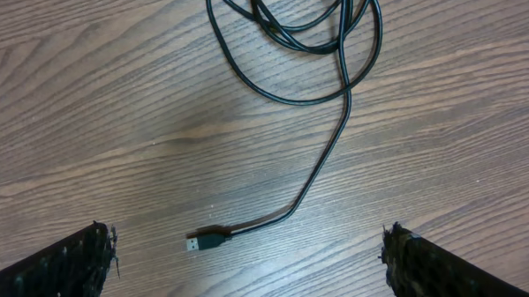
To get the USB plug at 207,241 to the coil at 308,40, which way does it have to go in the frame: down or up? Up.
To end up at the coil at 308,40, should the USB plug at 207,241 be nudged left or right? Right.
